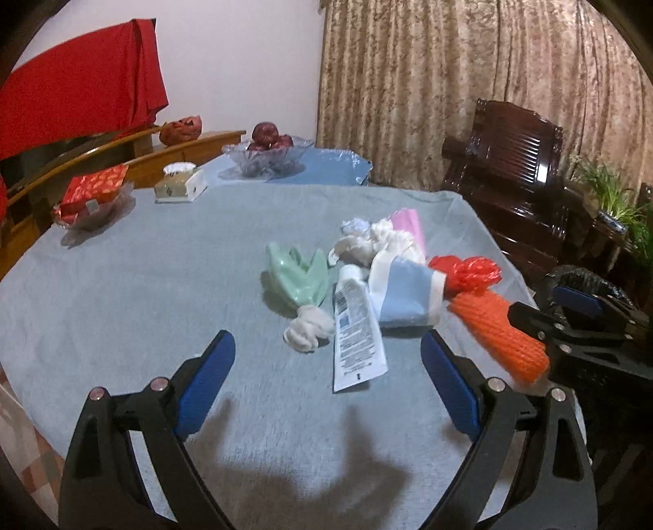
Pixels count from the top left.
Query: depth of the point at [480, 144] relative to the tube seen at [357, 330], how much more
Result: by 118.8 cm
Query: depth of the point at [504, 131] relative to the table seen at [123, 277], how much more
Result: by 99.8 cm
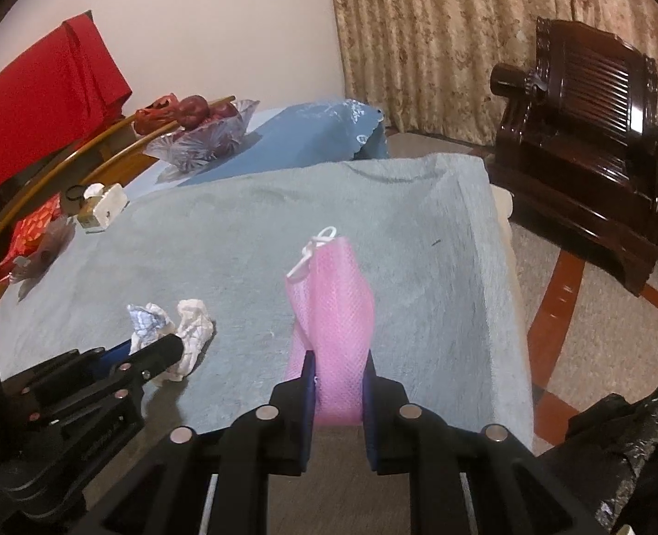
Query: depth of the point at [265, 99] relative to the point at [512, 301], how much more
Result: by 158.9 cm
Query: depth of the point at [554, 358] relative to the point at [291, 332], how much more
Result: by 38.7 cm
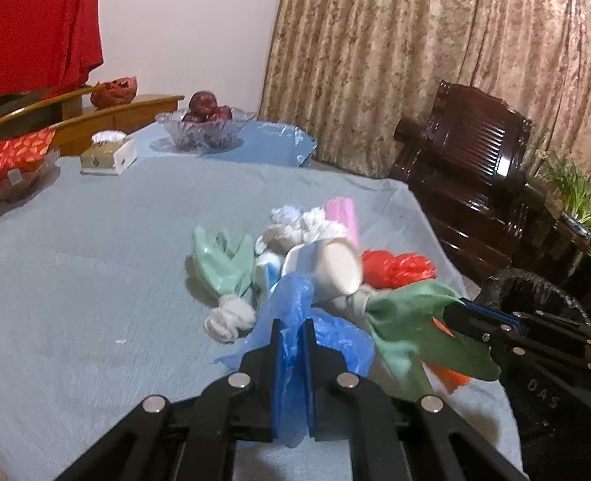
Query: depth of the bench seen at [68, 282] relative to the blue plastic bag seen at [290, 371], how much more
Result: by 13.3 cm
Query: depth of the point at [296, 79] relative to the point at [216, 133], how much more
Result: by 157.5 cm
